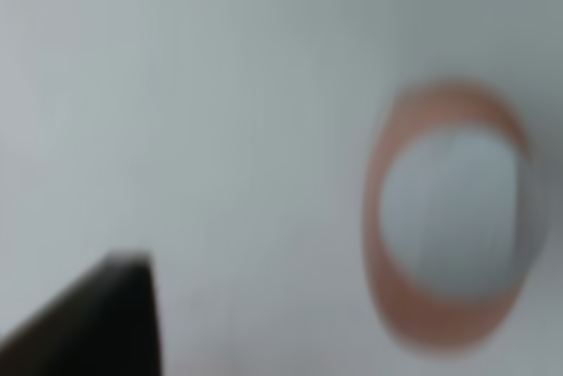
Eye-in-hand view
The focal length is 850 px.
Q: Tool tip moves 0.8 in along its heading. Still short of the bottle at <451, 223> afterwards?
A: yes
